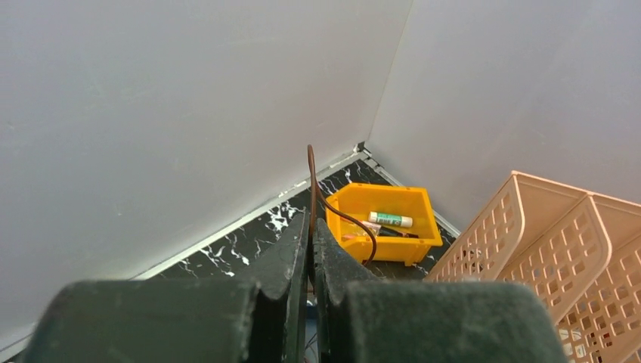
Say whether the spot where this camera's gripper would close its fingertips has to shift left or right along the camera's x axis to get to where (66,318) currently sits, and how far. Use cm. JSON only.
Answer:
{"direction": "left", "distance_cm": 2.2}

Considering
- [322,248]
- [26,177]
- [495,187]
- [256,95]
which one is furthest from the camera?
[495,187]

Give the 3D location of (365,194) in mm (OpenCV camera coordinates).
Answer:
(93, 18, 599)

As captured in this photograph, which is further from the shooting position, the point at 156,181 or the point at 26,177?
the point at 156,181

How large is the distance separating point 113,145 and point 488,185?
58.6 cm

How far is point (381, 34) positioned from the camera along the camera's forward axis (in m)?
0.56

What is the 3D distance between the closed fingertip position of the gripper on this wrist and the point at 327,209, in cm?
45.1

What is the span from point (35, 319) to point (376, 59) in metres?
0.67

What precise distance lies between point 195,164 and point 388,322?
18.73 inches

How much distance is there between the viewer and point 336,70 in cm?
55.1

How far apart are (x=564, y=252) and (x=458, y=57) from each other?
340mm

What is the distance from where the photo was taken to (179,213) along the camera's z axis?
50.9 centimetres

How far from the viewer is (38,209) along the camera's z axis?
35.7cm

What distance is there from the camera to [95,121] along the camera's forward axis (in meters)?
0.34

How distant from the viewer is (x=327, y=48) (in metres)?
0.50

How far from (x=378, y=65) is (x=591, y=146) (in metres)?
0.36

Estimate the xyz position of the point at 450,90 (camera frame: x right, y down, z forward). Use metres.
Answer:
(0.240, -0.166, 0.572)

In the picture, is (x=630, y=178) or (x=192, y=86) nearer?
(x=192, y=86)

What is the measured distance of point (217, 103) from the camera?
43.2 cm

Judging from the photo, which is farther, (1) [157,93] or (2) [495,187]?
(2) [495,187]

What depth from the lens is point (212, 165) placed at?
496 millimetres

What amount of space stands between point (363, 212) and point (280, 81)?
0.29 metres

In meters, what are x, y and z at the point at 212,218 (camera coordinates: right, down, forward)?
(-0.177, 0.059, 0.567)

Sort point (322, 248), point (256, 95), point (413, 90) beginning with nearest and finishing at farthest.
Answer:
1. point (322, 248)
2. point (256, 95)
3. point (413, 90)

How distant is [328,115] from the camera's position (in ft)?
2.02

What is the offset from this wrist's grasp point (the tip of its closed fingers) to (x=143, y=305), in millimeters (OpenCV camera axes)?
(-15, -6, -117)

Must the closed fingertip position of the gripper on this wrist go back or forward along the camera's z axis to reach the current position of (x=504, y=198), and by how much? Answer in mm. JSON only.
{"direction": "forward", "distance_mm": 210}
